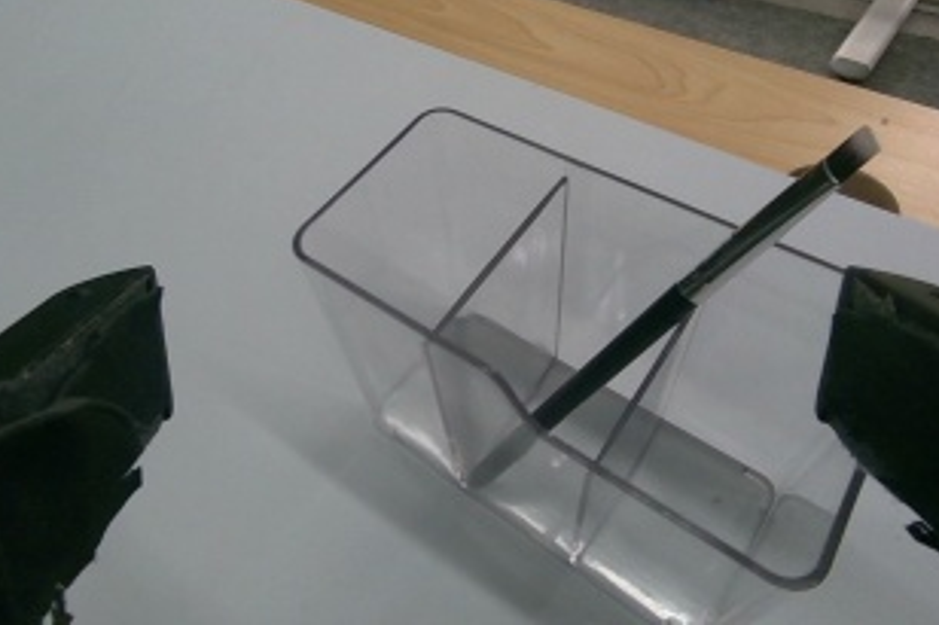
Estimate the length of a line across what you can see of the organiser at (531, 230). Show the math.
Physical span ≈ 12.4 cm
Edge pixels: (301, 258), (858, 489)
Span in pixels = √((858 - 301)² + (489 - 258)²) = 603 px
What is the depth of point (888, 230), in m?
0.261
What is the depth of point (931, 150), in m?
0.309
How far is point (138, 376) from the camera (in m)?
0.081
